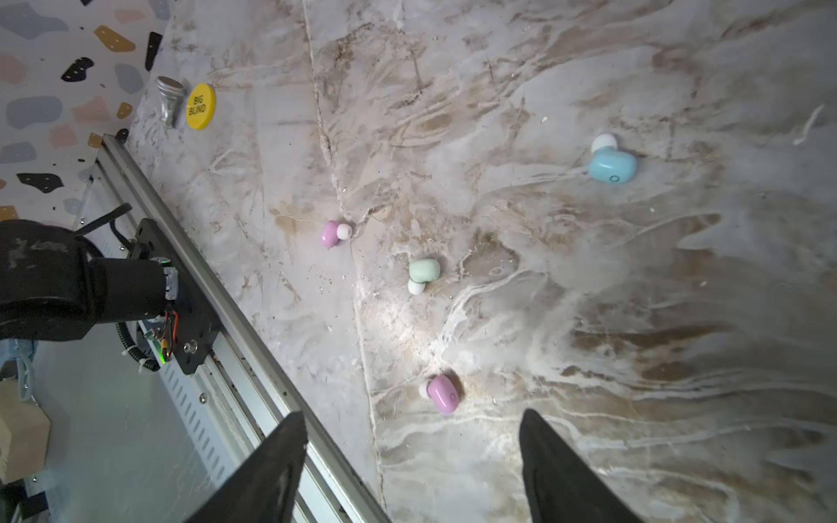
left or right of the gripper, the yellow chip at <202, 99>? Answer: left
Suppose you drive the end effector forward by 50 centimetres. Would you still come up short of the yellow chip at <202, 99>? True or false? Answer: False
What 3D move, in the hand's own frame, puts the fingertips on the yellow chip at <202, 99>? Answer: Left: 24.9 centimetres, then up: 9.2 centimetres, then forward: 31.9 centimetres
